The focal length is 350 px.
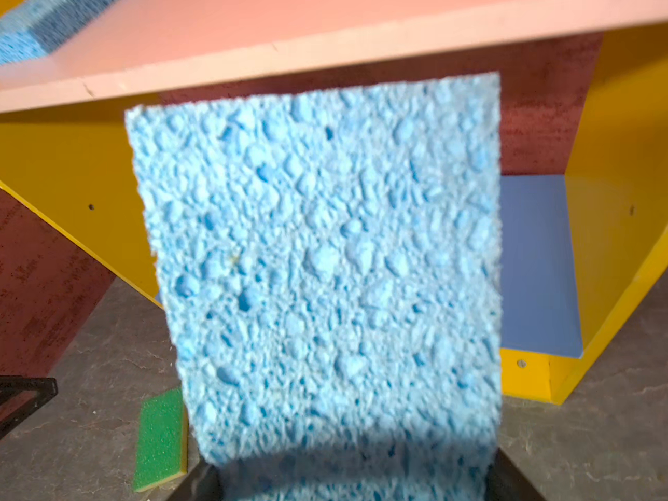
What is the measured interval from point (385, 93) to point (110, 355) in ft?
2.370

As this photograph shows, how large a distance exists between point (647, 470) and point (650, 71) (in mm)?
358

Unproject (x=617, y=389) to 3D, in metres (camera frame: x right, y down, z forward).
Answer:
(0.322, 0.148, 0.377)

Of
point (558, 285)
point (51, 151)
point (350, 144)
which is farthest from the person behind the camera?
point (51, 151)

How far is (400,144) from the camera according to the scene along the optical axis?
0.071 meters

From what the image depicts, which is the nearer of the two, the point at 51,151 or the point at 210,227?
the point at 210,227

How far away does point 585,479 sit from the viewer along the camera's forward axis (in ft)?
1.120

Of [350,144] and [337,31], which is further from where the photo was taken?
[337,31]

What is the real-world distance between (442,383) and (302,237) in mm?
44

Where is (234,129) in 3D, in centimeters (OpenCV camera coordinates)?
(-2.0, -2.2, 7.2)

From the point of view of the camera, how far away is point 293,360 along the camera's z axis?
0.078 meters

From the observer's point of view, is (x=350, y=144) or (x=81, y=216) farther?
(x=81, y=216)

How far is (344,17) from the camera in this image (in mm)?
147

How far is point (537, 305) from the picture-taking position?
315mm

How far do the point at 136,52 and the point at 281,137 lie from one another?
176mm

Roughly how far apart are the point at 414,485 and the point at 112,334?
2.383 ft

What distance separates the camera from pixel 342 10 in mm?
151

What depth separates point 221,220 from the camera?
0.073 meters

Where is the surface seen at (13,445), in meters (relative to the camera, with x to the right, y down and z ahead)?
(-0.522, 0.299, 0.581)

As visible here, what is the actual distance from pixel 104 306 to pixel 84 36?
59.6 cm

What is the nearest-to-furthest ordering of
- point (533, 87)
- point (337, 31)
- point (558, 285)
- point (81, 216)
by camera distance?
point (337, 31) → point (558, 285) → point (81, 216) → point (533, 87)

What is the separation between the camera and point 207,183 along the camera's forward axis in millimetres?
73

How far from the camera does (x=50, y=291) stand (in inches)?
27.80
